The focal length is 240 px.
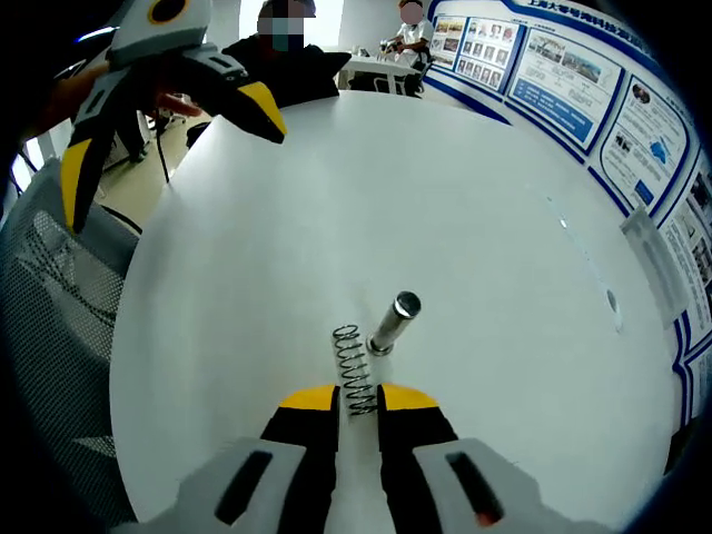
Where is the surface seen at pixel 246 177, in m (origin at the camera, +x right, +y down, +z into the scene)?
(-0.124, -0.106, 0.218)

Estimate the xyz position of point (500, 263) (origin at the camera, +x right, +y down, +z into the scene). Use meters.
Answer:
(0.132, -0.011, 0.193)

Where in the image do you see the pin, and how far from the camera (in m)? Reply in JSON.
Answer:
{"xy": [394, 319], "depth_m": 0.095}

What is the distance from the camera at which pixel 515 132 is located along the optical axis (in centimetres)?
57.3

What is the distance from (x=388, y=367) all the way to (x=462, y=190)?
0.223m

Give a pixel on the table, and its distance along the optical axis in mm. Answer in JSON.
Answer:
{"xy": [323, 145], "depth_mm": 271}

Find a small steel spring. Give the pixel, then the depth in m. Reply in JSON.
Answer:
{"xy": [354, 368], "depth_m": 0.129}

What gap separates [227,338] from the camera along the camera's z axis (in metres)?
0.127

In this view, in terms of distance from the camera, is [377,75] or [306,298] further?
[377,75]

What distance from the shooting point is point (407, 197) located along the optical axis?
0.739ft

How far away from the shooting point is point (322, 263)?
0.168 meters

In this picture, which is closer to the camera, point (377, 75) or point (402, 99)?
point (402, 99)

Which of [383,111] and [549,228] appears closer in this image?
[549,228]

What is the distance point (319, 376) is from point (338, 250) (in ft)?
0.303

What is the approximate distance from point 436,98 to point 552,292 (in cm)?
408.3

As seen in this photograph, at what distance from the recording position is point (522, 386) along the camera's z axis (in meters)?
0.130

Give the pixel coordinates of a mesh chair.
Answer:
(56,322)

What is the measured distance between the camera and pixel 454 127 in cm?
40.7

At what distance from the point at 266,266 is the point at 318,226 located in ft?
0.180

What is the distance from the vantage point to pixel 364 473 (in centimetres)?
9.5

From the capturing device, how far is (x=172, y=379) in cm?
10.4
